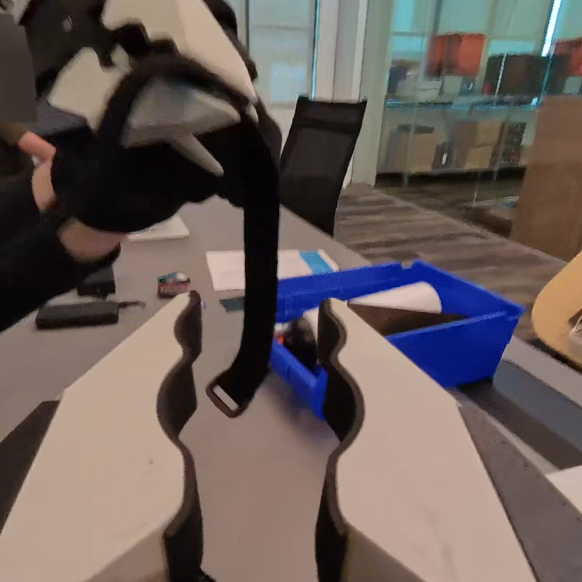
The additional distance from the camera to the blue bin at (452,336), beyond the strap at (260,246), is 0.402 metres.
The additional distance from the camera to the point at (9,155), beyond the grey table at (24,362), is 1.367 metres.
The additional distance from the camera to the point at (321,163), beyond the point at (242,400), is 1.604 metres.
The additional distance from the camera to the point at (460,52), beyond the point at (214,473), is 4.914 metres.
